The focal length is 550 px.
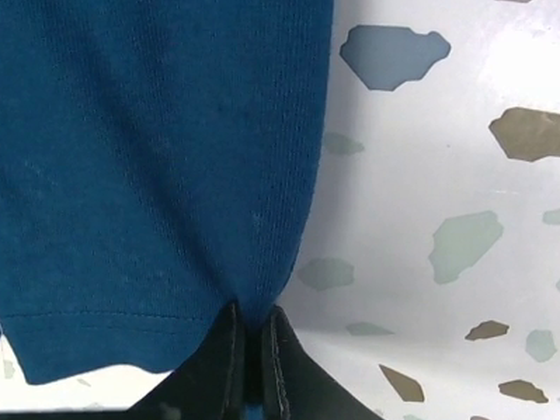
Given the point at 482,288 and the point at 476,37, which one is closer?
the point at 476,37

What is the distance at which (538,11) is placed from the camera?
3.75 inches

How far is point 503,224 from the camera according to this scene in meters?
0.119

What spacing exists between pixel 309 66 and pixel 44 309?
0.341 ft

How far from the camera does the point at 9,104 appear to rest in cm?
12.3

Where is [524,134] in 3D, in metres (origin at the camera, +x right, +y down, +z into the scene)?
(0.046, -0.014, 0.107)

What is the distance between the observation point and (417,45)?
0.335 feet

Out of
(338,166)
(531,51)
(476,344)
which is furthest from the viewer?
(476,344)

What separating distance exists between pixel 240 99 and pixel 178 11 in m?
0.020

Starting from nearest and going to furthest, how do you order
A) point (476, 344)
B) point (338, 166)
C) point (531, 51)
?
point (531, 51) → point (338, 166) → point (476, 344)

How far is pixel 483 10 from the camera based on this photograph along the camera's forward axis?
9.7 cm

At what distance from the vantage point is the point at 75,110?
4.73 inches

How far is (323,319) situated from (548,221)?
60 millimetres

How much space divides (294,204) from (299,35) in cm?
3.5

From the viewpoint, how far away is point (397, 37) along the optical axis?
10.2 cm

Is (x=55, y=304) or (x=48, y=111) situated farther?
(x=55, y=304)

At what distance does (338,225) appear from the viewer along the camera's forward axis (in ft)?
0.421

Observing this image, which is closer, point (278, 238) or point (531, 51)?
point (531, 51)

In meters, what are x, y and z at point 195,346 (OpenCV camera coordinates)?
(-0.024, 0.039, 0.153)

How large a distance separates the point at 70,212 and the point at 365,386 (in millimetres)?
95

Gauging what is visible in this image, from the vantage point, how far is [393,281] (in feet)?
0.441

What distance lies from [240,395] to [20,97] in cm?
8.2

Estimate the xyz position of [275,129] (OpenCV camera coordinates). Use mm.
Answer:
(-1, -16, 112)
